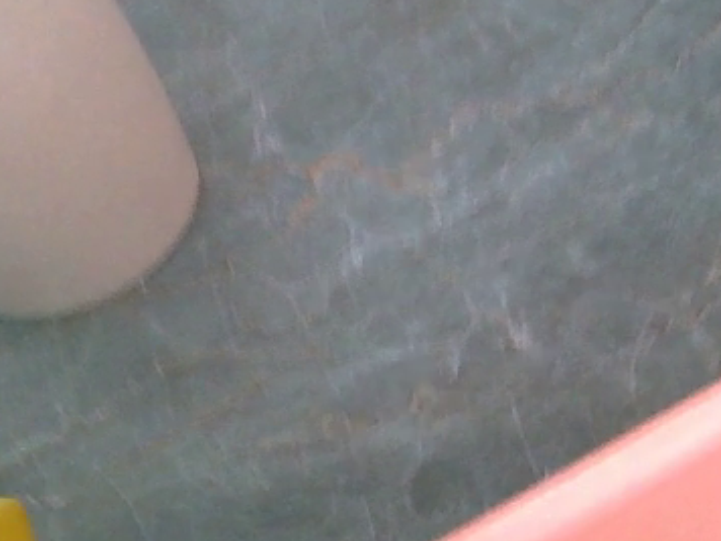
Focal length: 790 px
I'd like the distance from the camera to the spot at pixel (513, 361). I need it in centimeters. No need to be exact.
20 centimeters
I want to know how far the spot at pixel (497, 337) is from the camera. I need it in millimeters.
202 millimeters
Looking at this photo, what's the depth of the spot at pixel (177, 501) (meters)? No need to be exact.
0.19 meters
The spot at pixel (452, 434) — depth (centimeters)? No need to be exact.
19 centimeters
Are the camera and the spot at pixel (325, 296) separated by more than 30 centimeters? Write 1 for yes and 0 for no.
0
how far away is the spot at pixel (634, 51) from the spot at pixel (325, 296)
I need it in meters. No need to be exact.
0.13 meters
